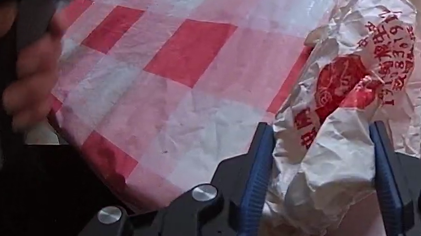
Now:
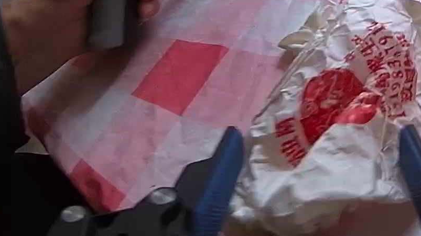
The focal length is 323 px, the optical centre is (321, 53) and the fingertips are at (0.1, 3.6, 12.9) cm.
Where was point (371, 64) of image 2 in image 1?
[377, 50]
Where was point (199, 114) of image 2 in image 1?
[209, 85]
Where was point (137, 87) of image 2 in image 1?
[148, 63]
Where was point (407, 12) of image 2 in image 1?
[411, 2]
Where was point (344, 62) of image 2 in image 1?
[357, 47]
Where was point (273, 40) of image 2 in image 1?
[279, 19]
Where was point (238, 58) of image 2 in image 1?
[246, 36]
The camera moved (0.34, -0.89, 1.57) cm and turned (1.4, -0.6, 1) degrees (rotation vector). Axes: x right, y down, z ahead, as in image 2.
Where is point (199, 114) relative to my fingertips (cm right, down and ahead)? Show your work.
Match in image 1: (209, 85)
Lens distortion: too large to triangulate
Estimated depth ≈ 16.7 cm
Right of the camera ≈ -6.7 cm
Down from the camera ≈ 3.4 cm
Offset = (right, down, depth) - fingertips = (-6.7, 3.4, 16.7) - (0.1, 3.6, 12.9) = (-6.8, -0.2, 3.8) cm
Between the fingers? no
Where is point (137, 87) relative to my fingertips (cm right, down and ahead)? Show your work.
Match in image 1: (148, 63)
Lens distortion: too large to triangulate
Estimated depth ≈ 19.2 cm
Right of the camera ≈ -12.5 cm
Down from the camera ≈ 2.3 cm
Offset = (right, down, depth) - fingertips = (-12.5, 2.3, 19.2) - (0.1, 3.6, 12.9) = (-12.6, -1.3, 6.3) cm
Between the fingers? no
